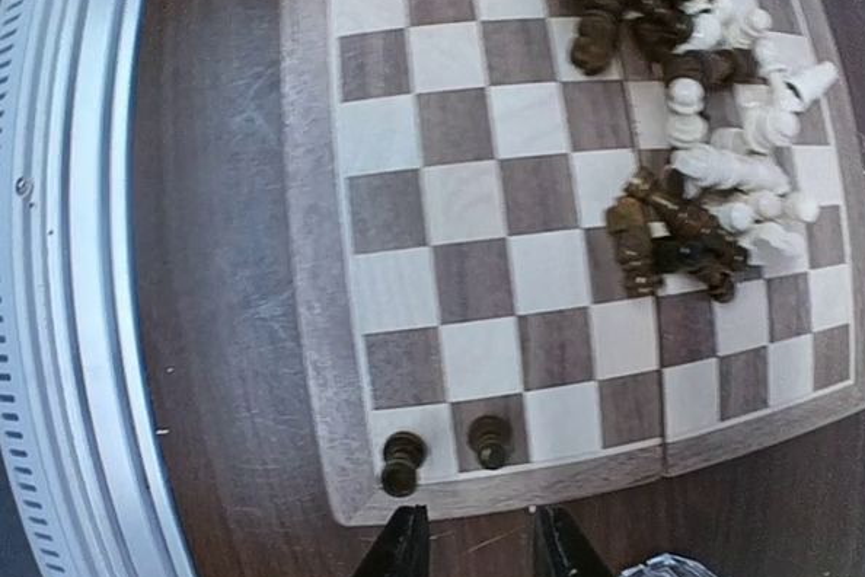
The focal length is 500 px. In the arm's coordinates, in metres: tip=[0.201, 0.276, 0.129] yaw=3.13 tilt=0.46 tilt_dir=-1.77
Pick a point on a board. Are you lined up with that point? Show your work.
Board: at (474, 162)
Spot straight below the gripper: (457, 417)
Offset right in the image ≈ 0.008 m
Offset up in the image ≈ 0.099 m
Image right, in the arm's axes = (cos(yaw), sin(yaw)) = (cos(3.13), sin(3.13)) = (-1.000, 0.012)
Image up, in the arm's axes = (-sin(yaw), cos(yaw)) = (-0.012, -1.000)
Move = offset right × image right + offset up × image up = 0.008 × (-1.000, 0.012) + 0.099 × (-0.012, -1.000) = (-0.009, -0.099) m
Target = tip + move = (0.201, 0.276) + (-0.009, -0.099) = (0.192, 0.177) m
Length of the move = √((-0.009)² + (-0.099)²) = 0.099 m
Lined up (within 0.02 m)? 0.099 ≥ 0.02, so no
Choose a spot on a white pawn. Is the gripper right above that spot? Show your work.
White pawn: at (752, 26)
Spot straight below the gripper: (457, 417)
Offset right in the image ≈ 0.131 m
Offset up in the image ≈ 0.163 m
Image right, in the arm's axes = (cos(yaw), sin(yaw)) = (cos(3.13), sin(3.13)) = (-1.000, 0.012)
Image up, in the arm's axes = (-sin(yaw), cos(yaw)) = (-0.012, -1.000)
Move = offset right × image right + offset up × image up = 0.131 × (-1.000, 0.012) + 0.163 × (-0.012, -1.000) = (-0.133, -0.161) m
Target = tip + move = (0.201, 0.276) + (-0.133, -0.161) = (0.068, 0.115) m
Length of the move = √((-0.133)² + (-0.161)²) = 0.209 m
Lined up (within 0.02 m)? 0.209 ≥ 0.02, so no
